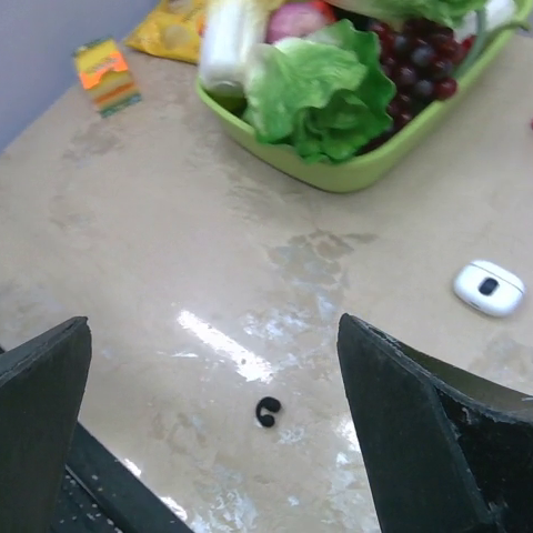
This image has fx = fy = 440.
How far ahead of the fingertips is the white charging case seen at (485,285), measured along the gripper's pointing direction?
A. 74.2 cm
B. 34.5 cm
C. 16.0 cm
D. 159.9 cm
C
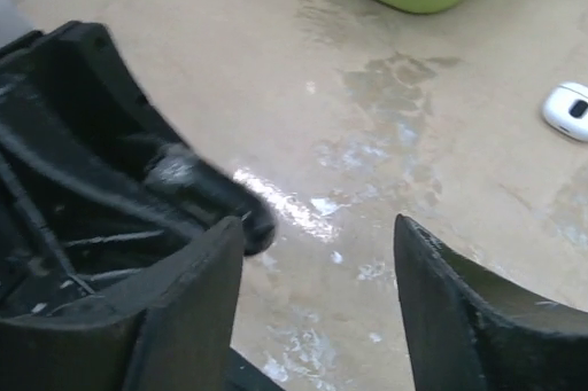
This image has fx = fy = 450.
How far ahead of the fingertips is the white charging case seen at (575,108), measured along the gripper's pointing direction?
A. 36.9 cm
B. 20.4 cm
B
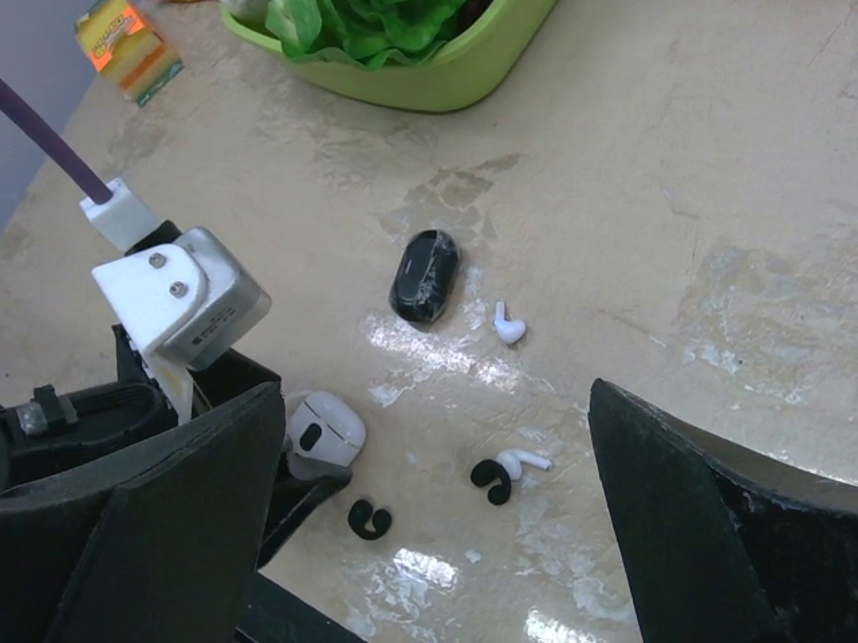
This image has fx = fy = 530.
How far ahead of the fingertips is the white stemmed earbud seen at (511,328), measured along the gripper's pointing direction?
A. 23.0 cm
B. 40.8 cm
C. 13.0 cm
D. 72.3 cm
C
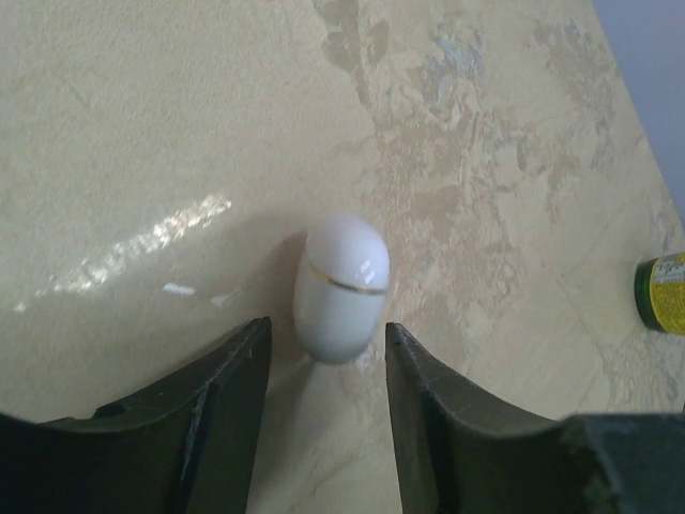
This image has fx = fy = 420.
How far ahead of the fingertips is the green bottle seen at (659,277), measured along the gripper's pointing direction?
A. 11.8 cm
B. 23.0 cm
A
